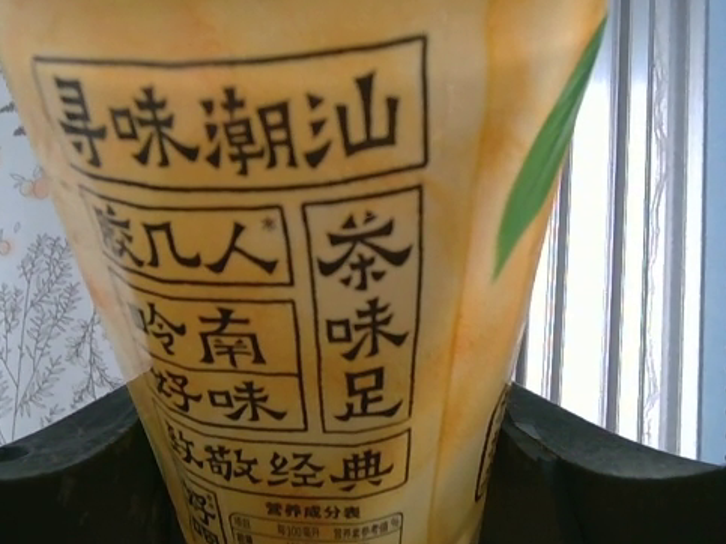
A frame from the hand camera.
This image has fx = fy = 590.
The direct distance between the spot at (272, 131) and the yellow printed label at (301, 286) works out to 0.6 in.
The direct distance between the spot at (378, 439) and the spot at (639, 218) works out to 11.8 in.
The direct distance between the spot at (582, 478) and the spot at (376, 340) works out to 1.1 in.
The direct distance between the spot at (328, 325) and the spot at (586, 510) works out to 1.4 in.
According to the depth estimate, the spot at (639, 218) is 13.0 in from the camera.
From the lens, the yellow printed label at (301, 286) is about 2.3 in away.
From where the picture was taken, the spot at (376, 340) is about 2.5 in away.
